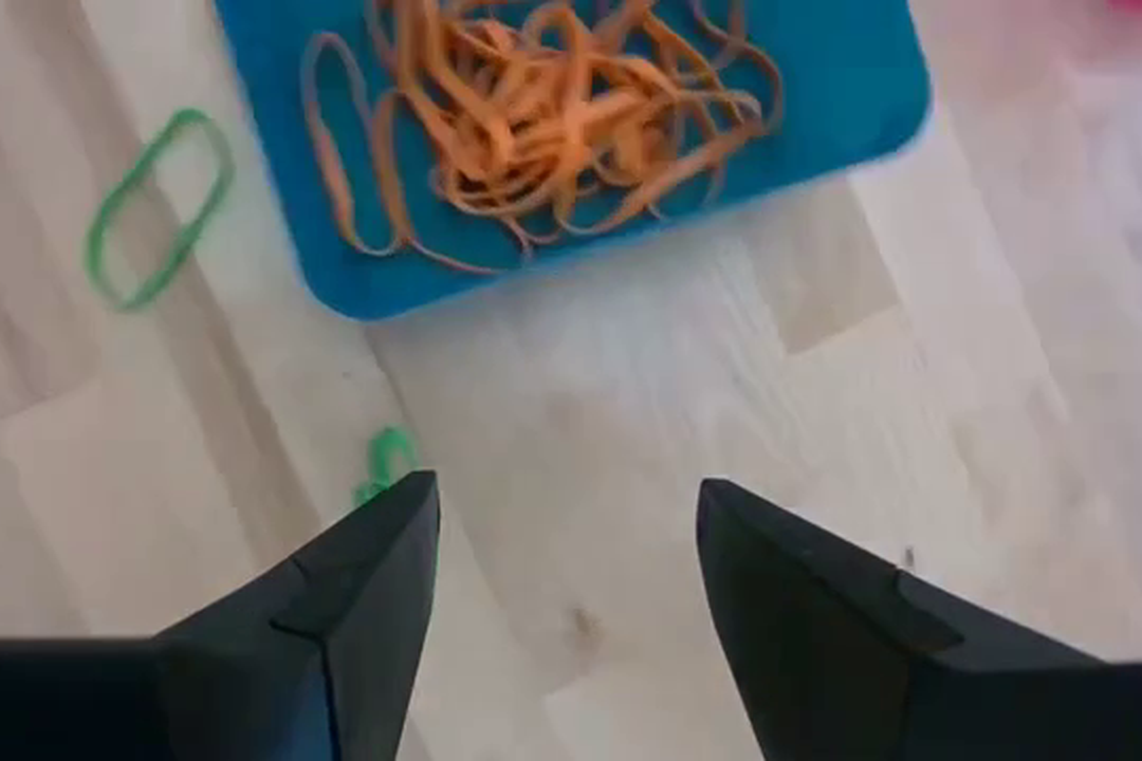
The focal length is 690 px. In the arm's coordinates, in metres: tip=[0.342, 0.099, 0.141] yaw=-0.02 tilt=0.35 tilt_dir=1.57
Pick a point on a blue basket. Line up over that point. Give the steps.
Blue basket: pixel (842, 49)
Going straight down, the gripper lands at: (542, 430)
Offset right in the picture ≈ 0.095 m
Offset up in the picture ≈ 0.126 m
Picture right, in the arm's axes = (cos(yaw), sin(yaw)) = (cos(-0.02), sin(-0.02)) = (1.000, -0.020)
Picture up, in the arm's axes = (-sin(yaw), cos(yaw)) = (0.020, 1.000)
Move = offset right × picture right + offset up × picture up = 0.095 × (1.000, -0.020) + 0.126 × (0.020, 1.000) = (0.098, 0.124) m
Goal = tip + move = (0.342, 0.099) + (0.098, 0.124) = (0.440, 0.223) m
Distance to move = √(0.098² + 0.124²) = 0.158 m
Already lined up (within 0.02 m)? 0.158 ≥ 0.02, so no
